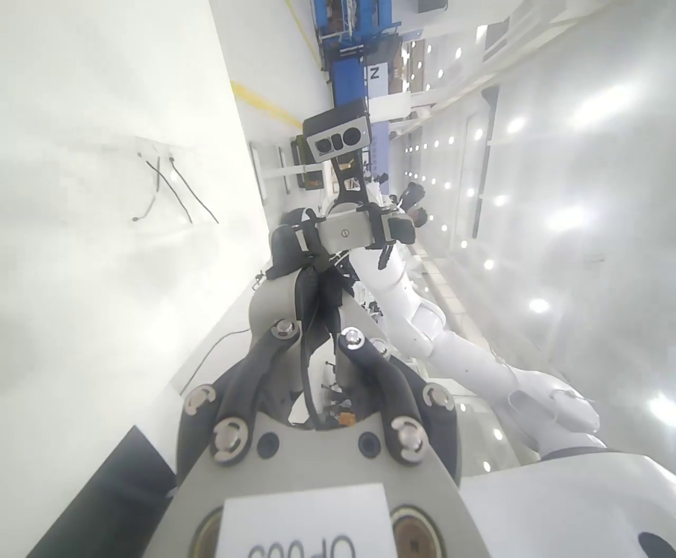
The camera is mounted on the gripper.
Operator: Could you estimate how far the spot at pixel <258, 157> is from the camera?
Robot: Around 6.8 ft.
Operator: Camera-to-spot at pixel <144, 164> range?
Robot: Its depth is about 0.9 ft.
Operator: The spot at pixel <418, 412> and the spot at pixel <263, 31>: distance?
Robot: Roughly 11.0 ft.
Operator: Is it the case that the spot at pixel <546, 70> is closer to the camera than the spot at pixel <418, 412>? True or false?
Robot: false
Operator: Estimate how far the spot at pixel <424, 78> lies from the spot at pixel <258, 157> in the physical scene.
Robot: Just about 17.8 ft.
